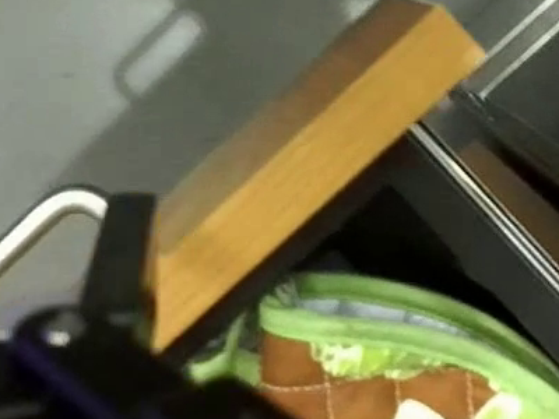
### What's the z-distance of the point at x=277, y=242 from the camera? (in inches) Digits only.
11.4

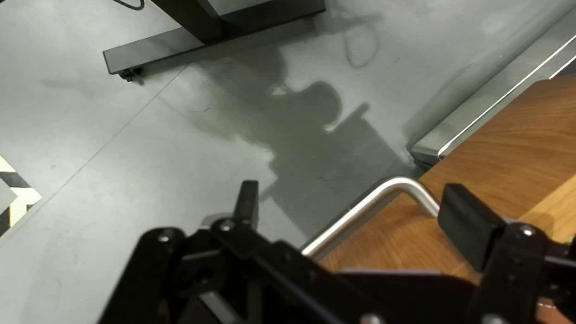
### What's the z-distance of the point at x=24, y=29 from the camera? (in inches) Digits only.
39.6

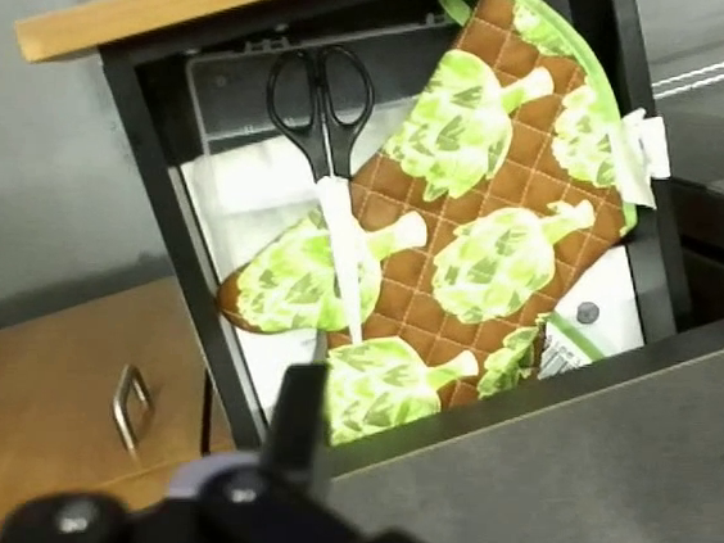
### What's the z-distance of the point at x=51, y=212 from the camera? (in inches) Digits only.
51.9

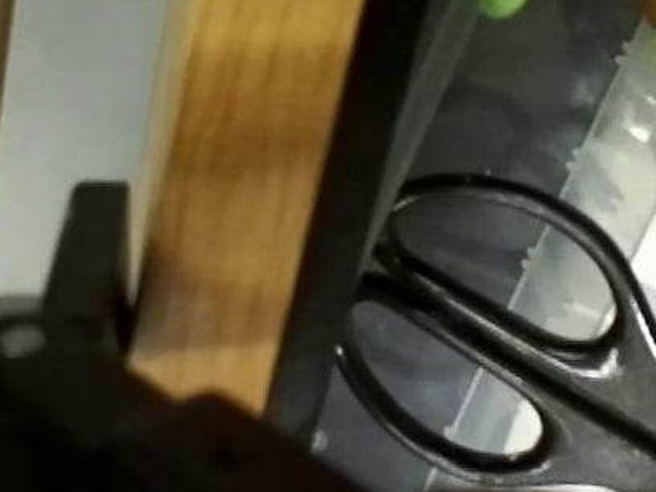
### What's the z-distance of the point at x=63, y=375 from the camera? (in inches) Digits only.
4.4

